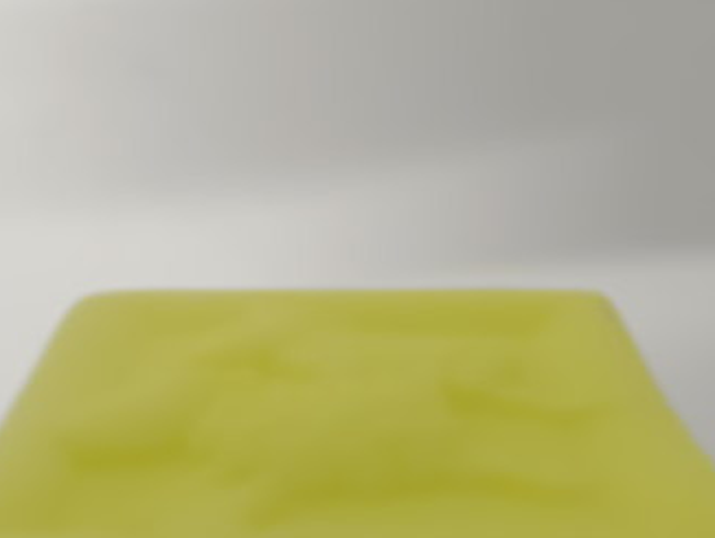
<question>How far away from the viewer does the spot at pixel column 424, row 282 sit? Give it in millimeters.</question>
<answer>256 mm.</answer>
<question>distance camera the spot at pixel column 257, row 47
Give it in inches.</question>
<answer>10 in.</answer>
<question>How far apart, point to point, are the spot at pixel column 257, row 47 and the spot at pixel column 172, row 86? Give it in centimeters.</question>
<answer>2 cm.</answer>
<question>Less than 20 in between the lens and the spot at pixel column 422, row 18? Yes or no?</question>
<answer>Yes.</answer>
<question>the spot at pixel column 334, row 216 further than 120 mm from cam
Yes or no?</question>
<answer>Yes.</answer>
